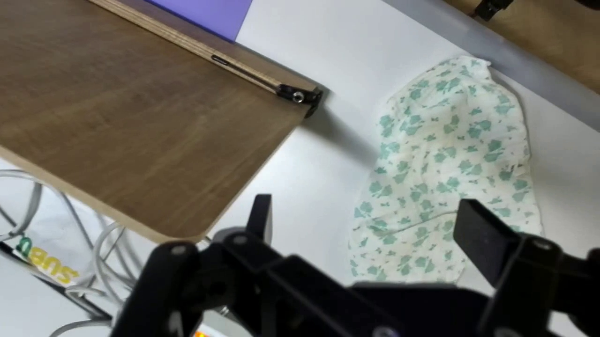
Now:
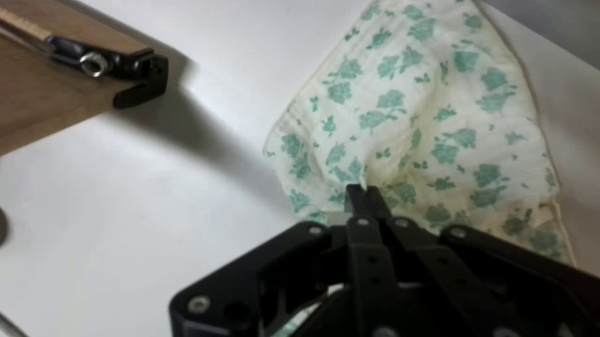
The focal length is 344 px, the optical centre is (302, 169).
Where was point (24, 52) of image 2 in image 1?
[264, 91]
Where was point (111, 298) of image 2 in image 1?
[274, 222]
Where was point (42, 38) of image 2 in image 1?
[276, 85]
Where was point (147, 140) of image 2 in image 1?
[303, 133]
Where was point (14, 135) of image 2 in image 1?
[290, 131]
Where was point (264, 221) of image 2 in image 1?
[366, 177]
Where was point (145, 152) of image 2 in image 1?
[301, 140]
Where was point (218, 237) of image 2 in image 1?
[340, 186]
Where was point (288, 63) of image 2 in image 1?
[384, 93]
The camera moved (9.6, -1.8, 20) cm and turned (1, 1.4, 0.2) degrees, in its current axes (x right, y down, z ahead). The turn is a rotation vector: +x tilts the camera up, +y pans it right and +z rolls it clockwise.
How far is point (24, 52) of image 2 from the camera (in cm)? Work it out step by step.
Same point in image 1: (264, 91)
Lens distortion: small
With the camera's turn undone = (264, 91) rotated by (-1, -1.4, -0.2) degrees = (255, 97)
Disparity in x = 255 - 24 = 231 px
Pixels from centre = 255 - 302 = -47 px
Depth = (focal length * move right - pixels from centre * move ahead) / disparity = (344 * 9.6 - (-47) * 20) / 231 = (3302.4 - (-940)) / 231 = 4242.4 / 231 = 18.4 cm
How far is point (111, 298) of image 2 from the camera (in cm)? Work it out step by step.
Same point in image 1: (274, 222)
Lens distortion: small
With the camera's turn undone = (274, 222) rotated by (-1, -1.4, -0.2) degrees = (266, 228)
Disparity in x = 266 - 111 = 155 px
Pixels from centre = 266 - 302 = -36 px
Depth = (focal length * move right - pixels from centre * move ahead) / disparity = (344 * 9.6 - (-36) * 20) / 155 = (3302.4 - (-720)) / 155 = 4022.4 / 155 = 26.0 cm
